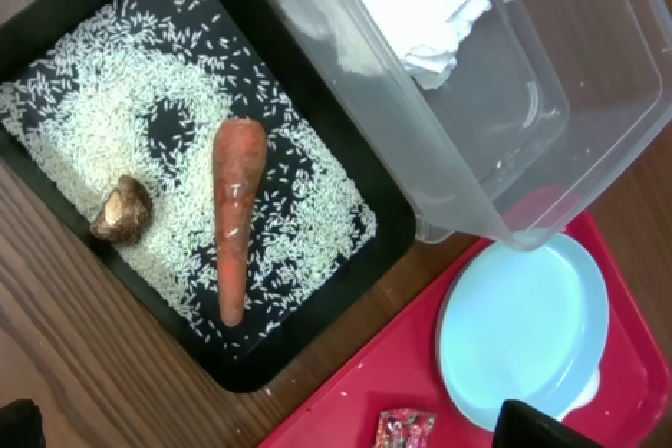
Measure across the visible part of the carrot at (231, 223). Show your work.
True size ≈ 13.9 cm
Opposite edges: (221, 318), (243, 120)
Apparent size = √((243 − 221)² + (318 − 120)²) = 199 px
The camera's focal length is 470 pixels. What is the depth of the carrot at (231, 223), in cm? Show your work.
Depth = focal length × true size / apparent size = 470 × 13.9 / 199 = 32.8 cm
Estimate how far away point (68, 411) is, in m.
0.330
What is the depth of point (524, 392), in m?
0.438
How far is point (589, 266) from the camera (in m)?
0.425
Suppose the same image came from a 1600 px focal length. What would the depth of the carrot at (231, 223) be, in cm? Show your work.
Depth = focal length × true size / apparent size = 1600 × 13.9 / 199 = 111.8 cm
